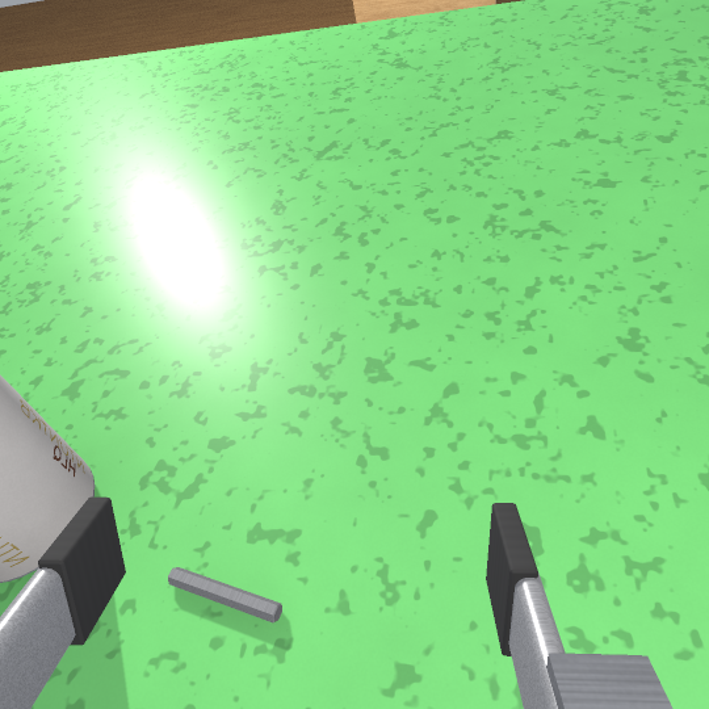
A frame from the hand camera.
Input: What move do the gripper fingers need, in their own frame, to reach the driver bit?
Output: Left 1.2 inches / down 1.9 inches / forward 1.2 inches
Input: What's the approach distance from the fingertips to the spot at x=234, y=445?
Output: 3.4 inches
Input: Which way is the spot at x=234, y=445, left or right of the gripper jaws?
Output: Left
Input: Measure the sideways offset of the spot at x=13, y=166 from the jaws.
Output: Left 10.6 inches
